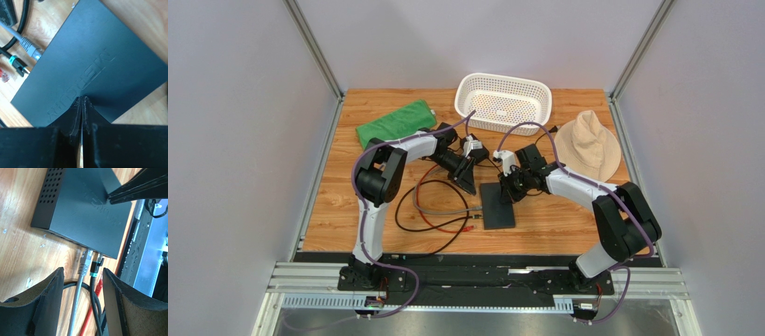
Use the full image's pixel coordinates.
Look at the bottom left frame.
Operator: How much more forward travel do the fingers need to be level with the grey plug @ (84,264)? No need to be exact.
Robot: about 3 cm
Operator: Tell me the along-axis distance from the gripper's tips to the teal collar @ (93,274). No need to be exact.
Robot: about 4 cm
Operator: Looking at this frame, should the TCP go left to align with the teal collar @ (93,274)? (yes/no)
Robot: no
